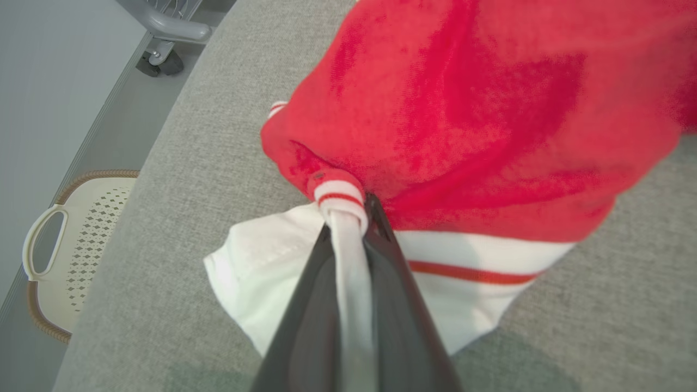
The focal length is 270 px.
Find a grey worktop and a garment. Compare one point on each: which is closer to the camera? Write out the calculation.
Grey worktop: pixel (164, 244), depth ~ 12.3 cm
Garment: pixel (463, 109), depth ~ 8.9 cm
Depths: 8.9 < 12.3
Closer: garment
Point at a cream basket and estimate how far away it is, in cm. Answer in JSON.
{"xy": [92, 218], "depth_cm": 44.5}
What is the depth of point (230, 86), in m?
0.145
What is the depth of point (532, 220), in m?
0.083
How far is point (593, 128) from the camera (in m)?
0.080
